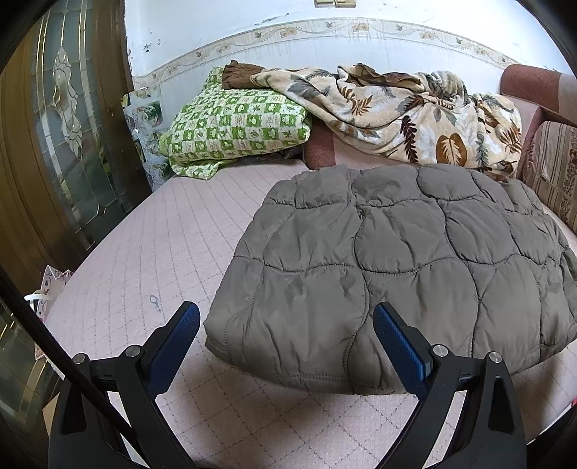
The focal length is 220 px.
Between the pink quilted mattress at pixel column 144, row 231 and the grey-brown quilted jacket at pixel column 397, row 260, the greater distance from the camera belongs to the pink quilted mattress.
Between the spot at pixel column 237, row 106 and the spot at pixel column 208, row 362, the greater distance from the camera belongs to the spot at pixel column 237, row 106.
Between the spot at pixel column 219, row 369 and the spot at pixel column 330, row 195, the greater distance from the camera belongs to the spot at pixel column 330, row 195.
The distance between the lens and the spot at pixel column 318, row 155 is 25.5 in.
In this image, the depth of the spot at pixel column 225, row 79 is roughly 24.8 in.
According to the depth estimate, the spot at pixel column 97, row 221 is 28.1 in from the camera.
